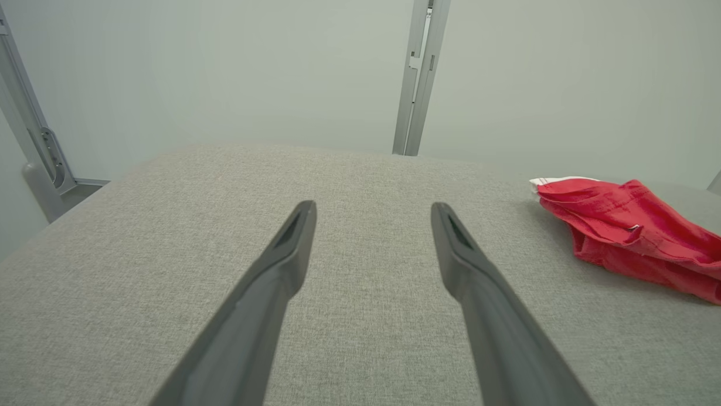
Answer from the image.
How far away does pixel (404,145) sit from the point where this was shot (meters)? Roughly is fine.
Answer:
0.79
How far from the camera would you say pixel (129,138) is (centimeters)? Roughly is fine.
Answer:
81
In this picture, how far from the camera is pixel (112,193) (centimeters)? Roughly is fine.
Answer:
34
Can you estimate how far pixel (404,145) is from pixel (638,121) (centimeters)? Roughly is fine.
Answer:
63
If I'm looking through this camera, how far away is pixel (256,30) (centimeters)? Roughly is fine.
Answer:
65
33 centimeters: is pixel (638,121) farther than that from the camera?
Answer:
yes
